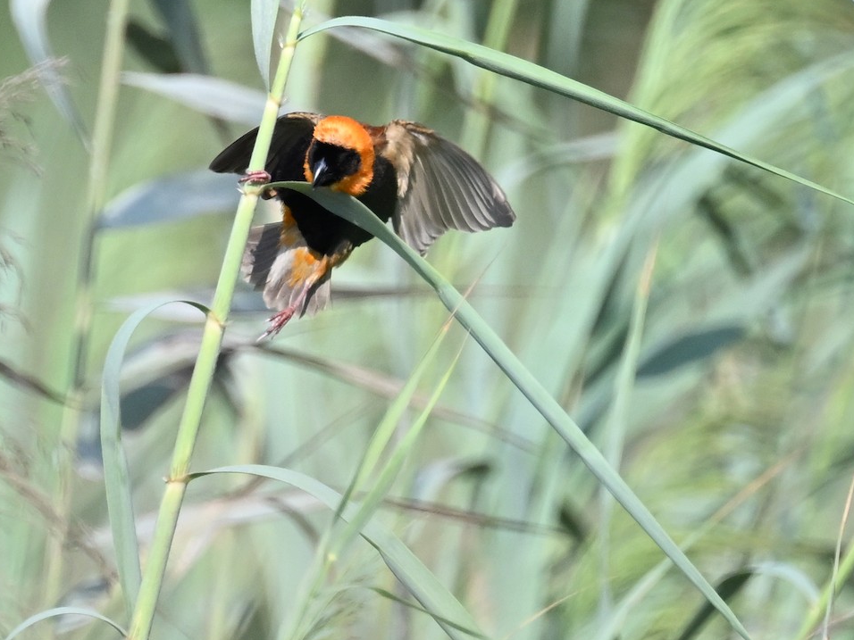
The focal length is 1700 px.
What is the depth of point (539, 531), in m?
0.49
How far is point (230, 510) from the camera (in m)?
0.52
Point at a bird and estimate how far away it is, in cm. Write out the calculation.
Pixel: (366, 176)
Endpoints: (251, 229), (481, 165)
Size in pixels = √((481 - 251)² + (229 - 165)²) = 239 px
True size ≈ 8.0 cm
Depth = focal length × true size / size in pixels = 1700 × 8.0 / 239 = 56.9 cm
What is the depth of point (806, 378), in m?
0.57
